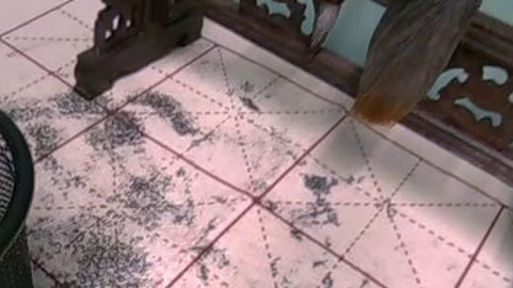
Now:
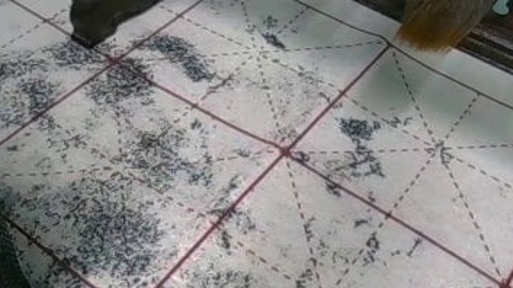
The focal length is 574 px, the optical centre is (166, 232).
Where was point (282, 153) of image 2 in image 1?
[254, 201]
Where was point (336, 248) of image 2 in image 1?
[297, 284]
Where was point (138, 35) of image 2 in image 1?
[132, 91]
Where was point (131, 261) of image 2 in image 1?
[122, 287]
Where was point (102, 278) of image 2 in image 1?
out of view
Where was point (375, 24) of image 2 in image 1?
[336, 94]
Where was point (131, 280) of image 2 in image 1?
out of view
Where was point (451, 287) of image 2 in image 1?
out of view
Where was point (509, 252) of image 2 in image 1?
out of view
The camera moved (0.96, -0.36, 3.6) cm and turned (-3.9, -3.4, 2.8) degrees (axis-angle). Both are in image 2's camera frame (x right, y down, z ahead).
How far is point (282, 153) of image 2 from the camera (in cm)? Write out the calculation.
Match in image 1: (254, 201)
Lens distortion: small
With the camera's turn undone = (254, 201) rotated by (3.9, 3.4, -2.8) degrees = (287, 156)
Parallax in x = 287 - 282 = 5 px, too small to triangulate
Estimated depth: about 24.6 cm
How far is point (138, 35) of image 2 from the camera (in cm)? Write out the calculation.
Match in image 1: (132, 91)
Lens distortion: small
With the camera's turn undone = (132, 91) rotated by (3.9, 3.4, -2.8) degrees = (158, 50)
Parallax in x = 158 - 138 = 20 px
Pixels from centre = 158 - 166 = -8 px
Depth = (focal length * move right - pixels from centre * move ahead) / parallax = (574 * 0.96 - (-8) * 3.6) / 20 = (551.04 - (-28.8)) / 20 = 579.84 / 20 = 29.0 cm
